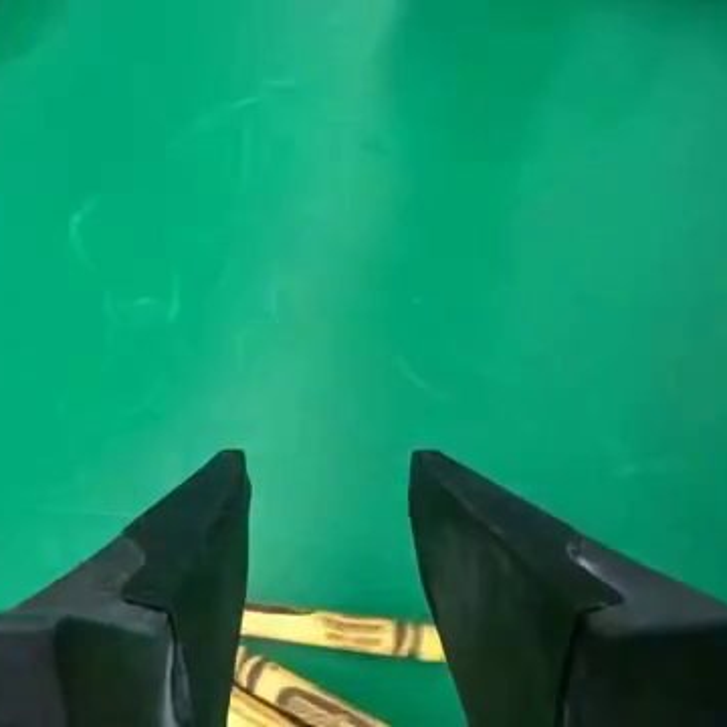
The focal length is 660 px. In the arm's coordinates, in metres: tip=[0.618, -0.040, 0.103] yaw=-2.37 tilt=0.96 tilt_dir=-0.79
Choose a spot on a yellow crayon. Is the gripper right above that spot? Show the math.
Yellow crayon: at (372, 635)
Spot straight below the gripper: (313, 608)
Offset right in the image ≈ 0.015 m
Offset up in the image ≈ -0.008 m
Image right, in the arm's axes = (cos(yaw), sin(yaw)) = (cos(-2.37), sin(-2.37)) = (-0.717, -0.697)
Image up, in the arm's axes = (-sin(yaw), cos(yaw)) = (0.697, -0.717)
Move = offset right × image right + offset up × image up = 0.015 × (-0.717, -0.697) + (-0.008) × (0.697, -0.717) = (-0.016, -0.005) m
Goal = tip + move = (0.618, -0.040) + (-0.016, -0.005) = (0.602, -0.045) m
Length of the move = √((-0.016)² + (-0.005)²) = 0.017 m
Lined up (within 0.02 m)? 0.017 < 0.02, so yes
